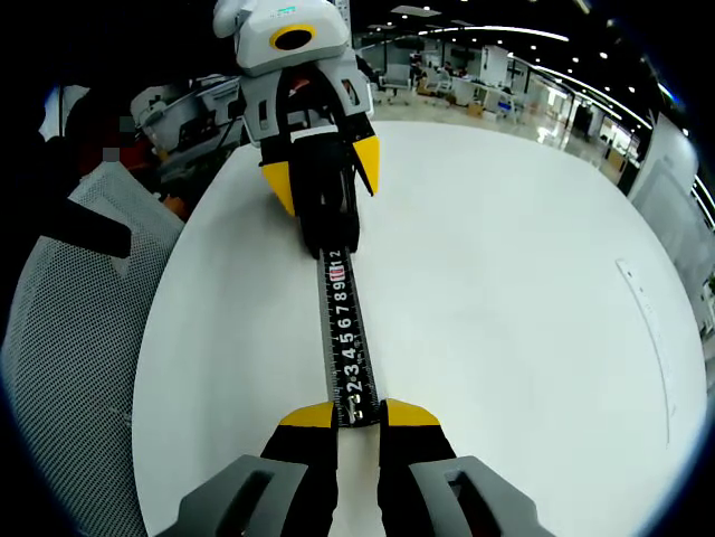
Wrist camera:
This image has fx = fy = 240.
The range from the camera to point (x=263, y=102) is thirteen centimetres.
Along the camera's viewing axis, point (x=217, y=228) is twenty-three centimetres out.
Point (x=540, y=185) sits twenty-eight centimetres from the camera.
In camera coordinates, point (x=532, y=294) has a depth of seventeen centimetres.
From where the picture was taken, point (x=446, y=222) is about twenty-two centimetres away.
